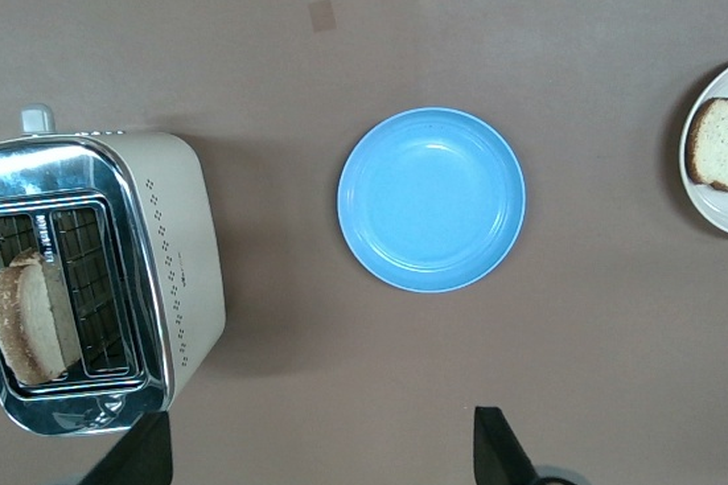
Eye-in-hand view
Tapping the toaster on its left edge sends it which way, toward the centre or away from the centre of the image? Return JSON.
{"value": "toward the centre"}
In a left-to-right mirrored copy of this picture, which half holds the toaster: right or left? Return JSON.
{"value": "right"}
